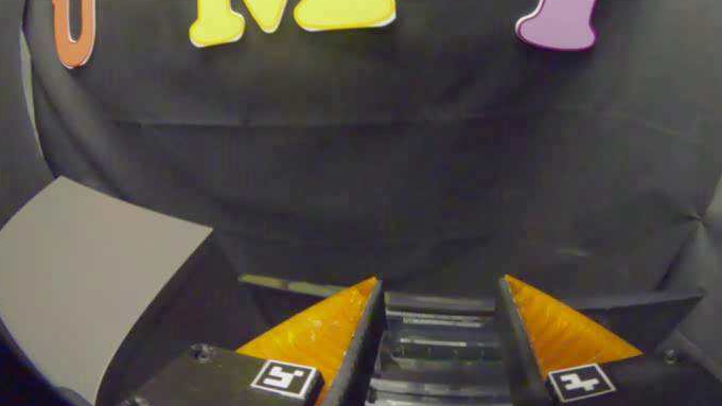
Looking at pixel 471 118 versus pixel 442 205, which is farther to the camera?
pixel 442 205

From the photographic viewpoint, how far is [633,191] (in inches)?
19.29

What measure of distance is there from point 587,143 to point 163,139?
2.894 ft

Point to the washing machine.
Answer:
[442,400]

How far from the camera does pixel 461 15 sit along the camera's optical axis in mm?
392

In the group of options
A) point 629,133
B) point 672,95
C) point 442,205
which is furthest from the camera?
point 442,205

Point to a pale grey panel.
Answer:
(82, 272)

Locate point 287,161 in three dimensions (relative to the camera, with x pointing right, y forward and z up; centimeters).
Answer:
(-14.1, 63.5, 8.4)

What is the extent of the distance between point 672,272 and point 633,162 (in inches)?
11.27

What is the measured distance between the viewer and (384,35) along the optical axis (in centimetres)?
42.7

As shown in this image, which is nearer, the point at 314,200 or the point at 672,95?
the point at 672,95

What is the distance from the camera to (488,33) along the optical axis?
16.02 inches

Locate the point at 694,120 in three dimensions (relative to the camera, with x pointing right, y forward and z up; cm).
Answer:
(53.3, 33.7, 13.3)

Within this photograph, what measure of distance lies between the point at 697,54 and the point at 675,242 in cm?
40.8

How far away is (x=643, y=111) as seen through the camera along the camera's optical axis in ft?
1.354

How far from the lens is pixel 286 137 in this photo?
1.940 ft

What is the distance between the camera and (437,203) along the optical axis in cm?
66.3

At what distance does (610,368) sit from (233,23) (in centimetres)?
59.3

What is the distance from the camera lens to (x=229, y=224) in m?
0.819
